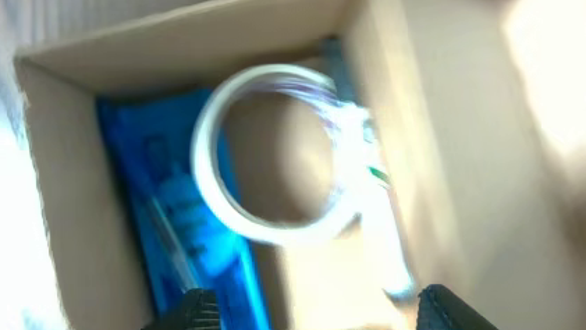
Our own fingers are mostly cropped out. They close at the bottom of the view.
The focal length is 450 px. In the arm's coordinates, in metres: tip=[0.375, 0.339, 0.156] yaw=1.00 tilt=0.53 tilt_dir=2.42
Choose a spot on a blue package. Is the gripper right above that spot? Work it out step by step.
Blue package: at (146, 128)
Where the gripper would land: (292, 249)
Error right in the picture ≈ -0.079 m
Error up in the picture ≈ 0.061 m
Picture right, in the arm's axes = (cos(yaw), sin(yaw)) = (cos(1.00), sin(1.00)) = (0.540, 0.841)
Picture up, in the arm's axes = (-sin(yaw), cos(yaw)) = (-0.841, 0.540)
Move = error right · picture right + error up · picture up = -0.079 · (0.540, 0.841) + 0.061 · (-0.841, 0.540) = (-0.094, -0.033) m
Target = tip + move = (0.375, 0.339) + (-0.094, -0.033) = (0.281, 0.306) m
Length of the move = √((-0.094)² + (-0.033)²) = 0.100 m
Lined up (within 0.02 m)? 0.100 ≥ 0.02, so no
